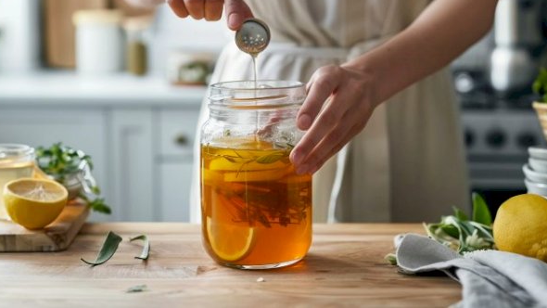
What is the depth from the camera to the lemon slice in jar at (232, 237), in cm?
108.3
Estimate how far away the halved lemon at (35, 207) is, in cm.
120.7
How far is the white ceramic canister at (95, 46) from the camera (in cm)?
339.8
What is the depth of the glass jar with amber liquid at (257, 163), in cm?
107.7
